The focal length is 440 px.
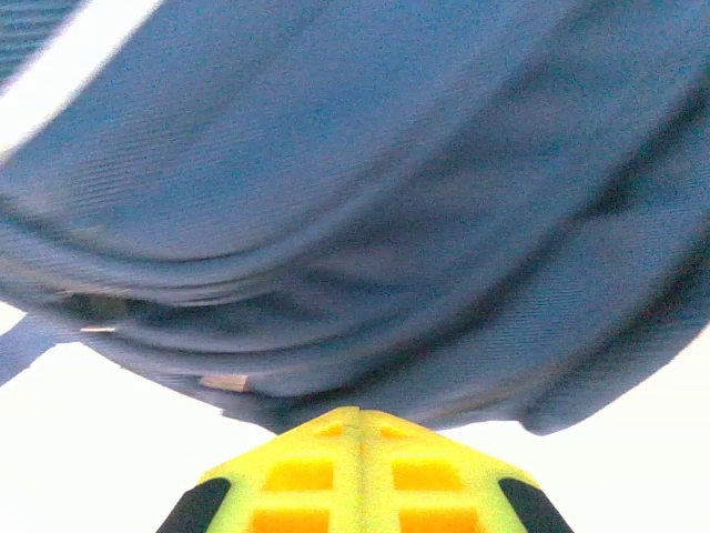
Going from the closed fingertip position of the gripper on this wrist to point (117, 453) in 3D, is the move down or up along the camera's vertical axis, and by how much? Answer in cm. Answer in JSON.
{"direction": "down", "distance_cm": 4.6}

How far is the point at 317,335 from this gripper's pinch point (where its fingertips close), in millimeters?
51

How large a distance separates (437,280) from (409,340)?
22 mm

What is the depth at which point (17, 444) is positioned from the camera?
0.191 meters

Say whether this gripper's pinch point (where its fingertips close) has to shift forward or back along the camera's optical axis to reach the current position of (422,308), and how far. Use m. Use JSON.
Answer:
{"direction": "forward", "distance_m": 0.043}

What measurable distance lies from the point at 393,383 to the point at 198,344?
0.215ft

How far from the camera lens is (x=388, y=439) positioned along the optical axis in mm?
76

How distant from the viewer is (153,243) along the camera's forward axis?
0.112 m

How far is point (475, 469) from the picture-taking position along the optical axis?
0.066 m

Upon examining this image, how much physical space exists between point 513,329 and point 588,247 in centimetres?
3.4

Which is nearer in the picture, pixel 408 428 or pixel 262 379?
pixel 408 428

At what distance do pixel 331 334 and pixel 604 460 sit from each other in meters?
0.135

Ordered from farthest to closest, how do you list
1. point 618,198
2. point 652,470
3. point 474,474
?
point 652,470, point 618,198, point 474,474

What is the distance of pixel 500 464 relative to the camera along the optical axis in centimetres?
6.7

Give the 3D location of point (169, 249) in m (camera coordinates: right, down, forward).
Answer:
(-0.049, -0.006, 0.112)

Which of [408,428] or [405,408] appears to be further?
[405,408]

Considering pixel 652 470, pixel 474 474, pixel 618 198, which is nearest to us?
pixel 474 474

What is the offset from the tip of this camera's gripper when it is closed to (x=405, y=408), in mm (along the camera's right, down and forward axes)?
(15, 11, 52)

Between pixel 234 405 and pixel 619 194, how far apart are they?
5.74 inches

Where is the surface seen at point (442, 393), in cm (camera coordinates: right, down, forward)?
(2.8, 4.0, 14.3)

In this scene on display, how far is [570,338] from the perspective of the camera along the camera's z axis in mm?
134

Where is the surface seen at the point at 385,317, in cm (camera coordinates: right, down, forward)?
(0.9, 1.5, 13.8)

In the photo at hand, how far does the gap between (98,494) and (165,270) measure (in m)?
0.136

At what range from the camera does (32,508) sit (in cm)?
18.8

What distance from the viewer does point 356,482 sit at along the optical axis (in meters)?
0.062

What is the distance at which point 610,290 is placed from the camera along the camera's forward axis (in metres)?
0.131
